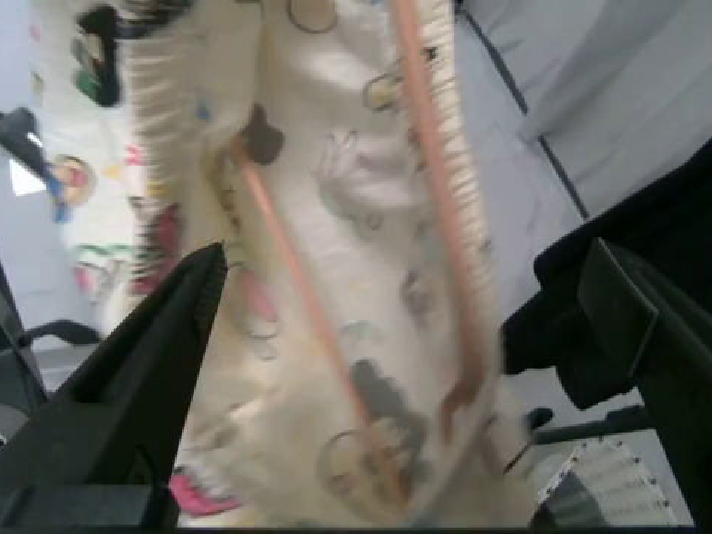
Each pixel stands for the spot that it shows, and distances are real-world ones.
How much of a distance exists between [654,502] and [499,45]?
4.808 feet

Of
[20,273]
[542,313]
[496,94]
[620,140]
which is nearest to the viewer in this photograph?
[542,313]

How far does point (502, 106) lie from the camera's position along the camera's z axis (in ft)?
5.24

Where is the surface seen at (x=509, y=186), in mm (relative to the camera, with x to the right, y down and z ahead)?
(479, -252, 1475)

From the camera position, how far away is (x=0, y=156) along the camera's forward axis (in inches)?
43.93

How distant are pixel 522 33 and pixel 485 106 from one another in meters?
0.26

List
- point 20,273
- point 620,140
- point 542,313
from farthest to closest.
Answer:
point 620,140 > point 20,273 > point 542,313

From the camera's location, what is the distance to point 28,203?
1095 mm

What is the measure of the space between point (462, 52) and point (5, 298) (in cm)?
161.8

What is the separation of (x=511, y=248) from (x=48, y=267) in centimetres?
117.4

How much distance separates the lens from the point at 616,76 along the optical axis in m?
1.31

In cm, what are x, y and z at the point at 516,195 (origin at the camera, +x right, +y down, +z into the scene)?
(50.0, -22.3, 146.8)

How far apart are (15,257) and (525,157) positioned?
141.4 centimetres

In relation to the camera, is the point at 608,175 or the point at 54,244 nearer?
the point at 54,244

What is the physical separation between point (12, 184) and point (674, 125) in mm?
1621

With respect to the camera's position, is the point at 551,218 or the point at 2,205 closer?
the point at 2,205

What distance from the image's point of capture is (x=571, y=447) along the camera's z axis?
752 millimetres

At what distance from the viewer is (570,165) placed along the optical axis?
1496 millimetres

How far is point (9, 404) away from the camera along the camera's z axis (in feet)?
1.19

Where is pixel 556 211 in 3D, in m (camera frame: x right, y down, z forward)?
(0.630, -0.175, 1.478)

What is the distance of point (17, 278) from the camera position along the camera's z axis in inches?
40.28

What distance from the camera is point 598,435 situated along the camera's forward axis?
754 mm

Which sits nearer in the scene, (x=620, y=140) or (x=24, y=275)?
(x=24, y=275)
